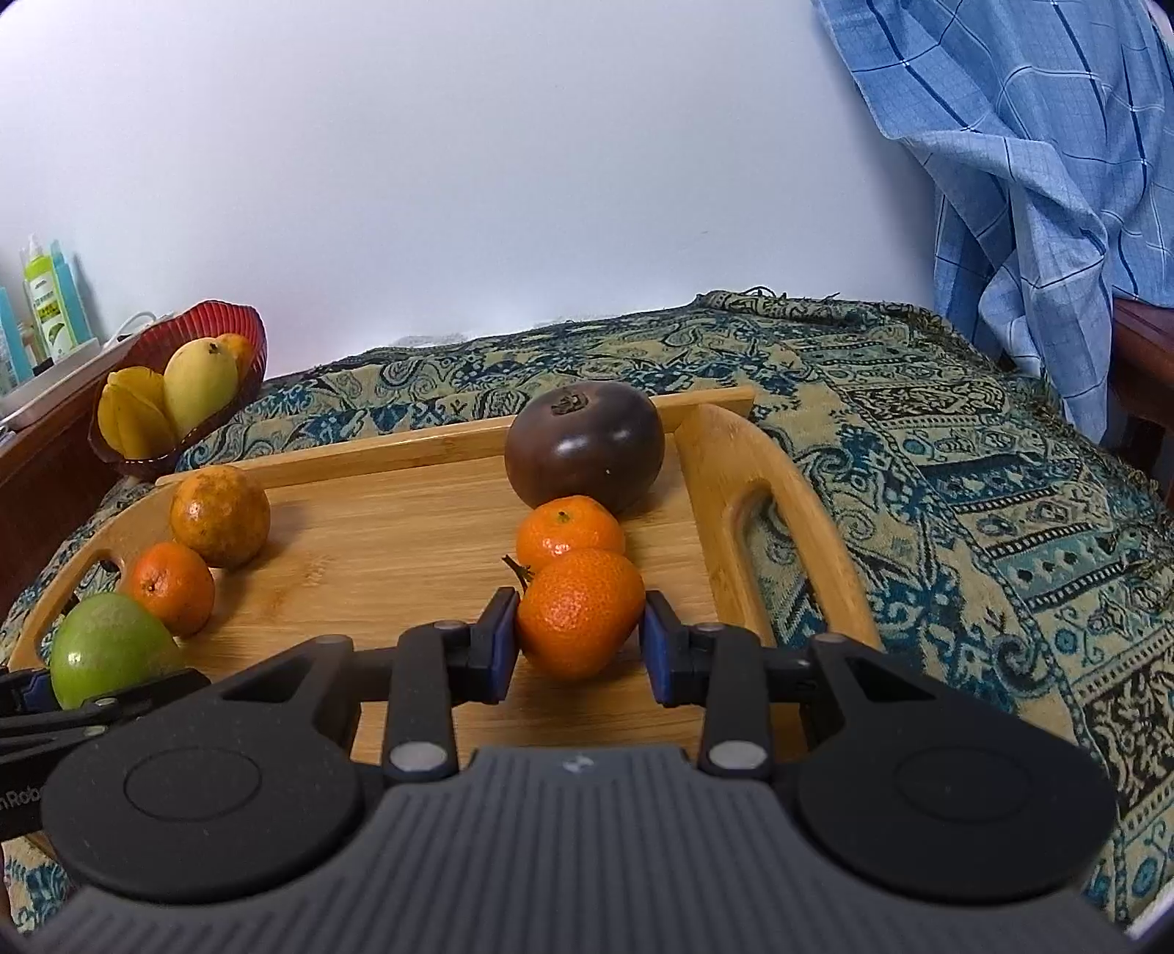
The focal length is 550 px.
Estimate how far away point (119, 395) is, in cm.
32.8
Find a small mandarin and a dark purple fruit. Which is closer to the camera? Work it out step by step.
Small mandarin: pixel (580, 620), depth ≈ 12.2 cm
Dark purple fruit: pixel (585, 443), depth ≈ 20.3 cm
Compare the depths: 12.2 < 20.3
Closer to the camera: small mandarin
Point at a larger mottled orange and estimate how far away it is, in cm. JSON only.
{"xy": [220, 514], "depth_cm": 21.1}
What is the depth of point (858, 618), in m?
0.12
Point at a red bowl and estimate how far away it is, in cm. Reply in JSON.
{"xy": [242, 330], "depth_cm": 46.1}
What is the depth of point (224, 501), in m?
0.21
